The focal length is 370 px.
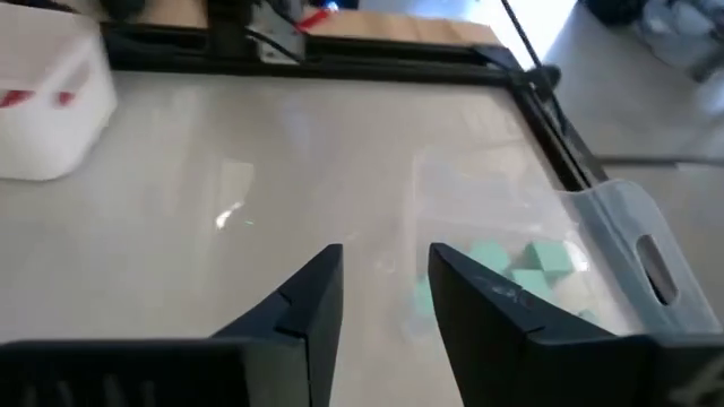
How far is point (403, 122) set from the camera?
42.2cm

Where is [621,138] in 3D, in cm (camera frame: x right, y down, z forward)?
(131.9, -31.2, 183.5)

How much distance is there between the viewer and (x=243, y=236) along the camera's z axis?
305 millimetres

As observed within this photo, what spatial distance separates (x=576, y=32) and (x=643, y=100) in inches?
28.39

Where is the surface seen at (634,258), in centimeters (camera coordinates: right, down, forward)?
(23.1, 4.9, 30.7)

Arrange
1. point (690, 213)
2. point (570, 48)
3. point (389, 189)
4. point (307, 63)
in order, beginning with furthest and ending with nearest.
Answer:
point (570, 48) → point (690, 213) → point (307, 63) → point (389, 189)

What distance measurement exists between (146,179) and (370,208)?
0.662 ft

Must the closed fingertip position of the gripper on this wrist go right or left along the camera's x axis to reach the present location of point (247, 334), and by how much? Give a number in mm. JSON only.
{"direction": "left", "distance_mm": 28}

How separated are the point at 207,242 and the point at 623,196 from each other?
1.124 feet

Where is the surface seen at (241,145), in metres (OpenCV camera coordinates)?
(-0.117, -0.055, 0.367)

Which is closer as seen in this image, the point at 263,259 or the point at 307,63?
the point at 263,259

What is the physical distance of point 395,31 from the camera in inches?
20.91

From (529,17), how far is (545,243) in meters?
2.746

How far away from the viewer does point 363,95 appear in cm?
44.4

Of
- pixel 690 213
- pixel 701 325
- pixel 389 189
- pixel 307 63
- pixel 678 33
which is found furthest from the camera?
pixel 678 33

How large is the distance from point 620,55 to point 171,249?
2958 mm

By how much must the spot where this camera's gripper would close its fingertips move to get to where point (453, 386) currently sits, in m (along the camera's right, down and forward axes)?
(0.055, 0.112, 0.148)

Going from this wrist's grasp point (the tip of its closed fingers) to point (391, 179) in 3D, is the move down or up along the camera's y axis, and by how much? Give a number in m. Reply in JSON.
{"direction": "up", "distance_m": 0.040}

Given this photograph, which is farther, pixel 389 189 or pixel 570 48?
pixel 570 48

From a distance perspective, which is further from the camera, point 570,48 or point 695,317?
point 570,48

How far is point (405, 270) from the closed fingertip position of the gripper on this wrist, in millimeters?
204

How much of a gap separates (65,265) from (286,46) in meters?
0.310

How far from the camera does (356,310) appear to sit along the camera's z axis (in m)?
0.281

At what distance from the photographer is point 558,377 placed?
5.3 centimetres

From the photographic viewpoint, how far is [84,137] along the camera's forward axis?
12.87 inches

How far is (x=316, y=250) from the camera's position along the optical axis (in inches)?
12.09

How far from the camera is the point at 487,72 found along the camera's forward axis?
1.592 feet
